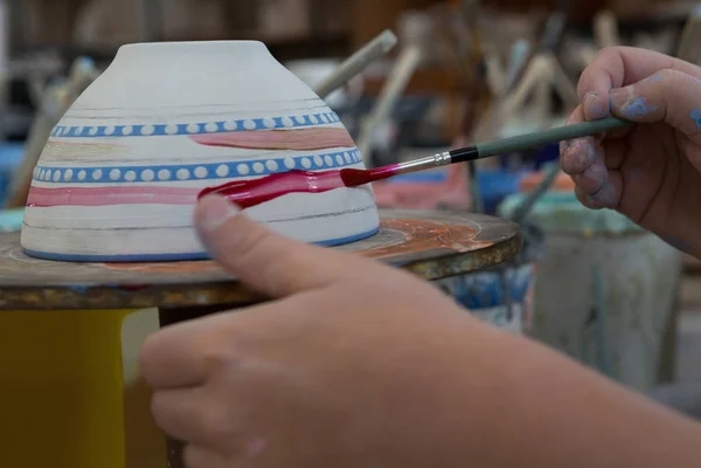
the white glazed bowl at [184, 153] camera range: 586 millimetres
